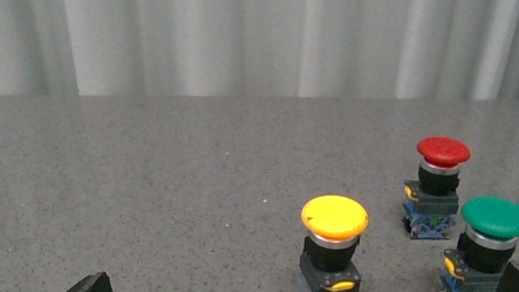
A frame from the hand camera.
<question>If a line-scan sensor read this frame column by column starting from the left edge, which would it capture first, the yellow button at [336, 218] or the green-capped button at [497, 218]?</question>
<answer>The yellow button</answer>
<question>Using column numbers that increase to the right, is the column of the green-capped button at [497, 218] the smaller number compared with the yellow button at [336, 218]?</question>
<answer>No</answer>
